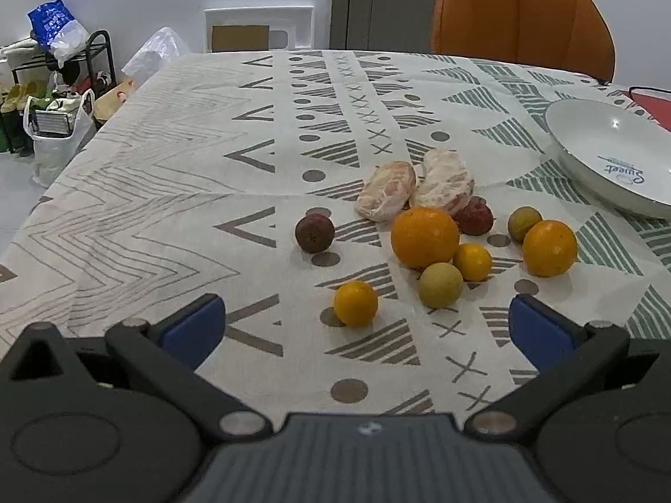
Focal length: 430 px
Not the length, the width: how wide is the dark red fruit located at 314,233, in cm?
2.5

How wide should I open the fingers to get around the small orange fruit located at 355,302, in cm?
2.5

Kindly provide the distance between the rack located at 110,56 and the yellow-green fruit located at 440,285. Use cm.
191.6

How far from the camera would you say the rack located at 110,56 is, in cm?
158.5

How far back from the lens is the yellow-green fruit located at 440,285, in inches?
9.5

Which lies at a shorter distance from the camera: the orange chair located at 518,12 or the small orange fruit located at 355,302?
small orange fruit

